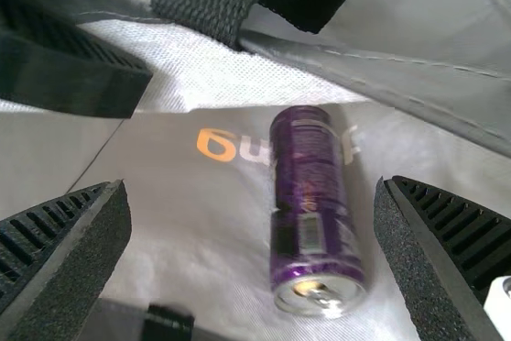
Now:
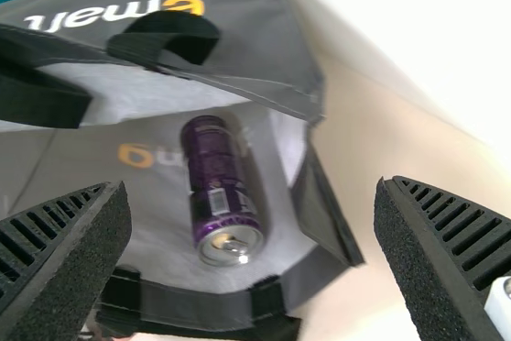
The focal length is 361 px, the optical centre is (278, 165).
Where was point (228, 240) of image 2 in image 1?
[317, 289]
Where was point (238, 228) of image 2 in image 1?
[334, 279]
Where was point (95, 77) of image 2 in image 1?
[158, 44]
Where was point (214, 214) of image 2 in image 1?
[303, 251]
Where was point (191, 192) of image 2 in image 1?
[276, 210]
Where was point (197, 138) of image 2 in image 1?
[292, 135]
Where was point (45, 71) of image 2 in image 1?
[90, 31]
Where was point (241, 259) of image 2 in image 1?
[330, 312]
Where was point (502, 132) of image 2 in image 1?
out of view
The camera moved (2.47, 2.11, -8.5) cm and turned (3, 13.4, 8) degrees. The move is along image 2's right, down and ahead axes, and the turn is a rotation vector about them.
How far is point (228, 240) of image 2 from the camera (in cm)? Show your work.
Match in image 1: (317, 289)
Lens distortion: small
Without the rotation = (317, 289) rotated by (-3, -13.4, -8) degrees = (251, 309)
Disparity in y = 309 - 240 = 69 px
Pixels from centre = 309 - 165 = 144 px
Depth = (focal length × move down - pixels from centre × move ahead) / disparity = (361 × 2.11 - 144 × (-8.5)) / 69 = (761.71 - (-1224)) / 69 = 1985.71 / 69 = 28.8 cm
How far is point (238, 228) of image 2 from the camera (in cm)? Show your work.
Match in image 1: (334, 279)
Lens distortion: small
Without the rotation = (334, 279) rotated by (-3, -13.4, -8) degrees = (266, 295)
Disparity in y = 295 - 228 = 67 px
Pixels from centre = 295 - 165 = 130 px
Depth = (focal length × move down - pixels from centre × move ahead) / disparity = (361 × 2.11 - 130 × (-8.5)) / 67 = (761.71 - (-1105)) / 67 = 1866.71 / 67 = 27.9 cm
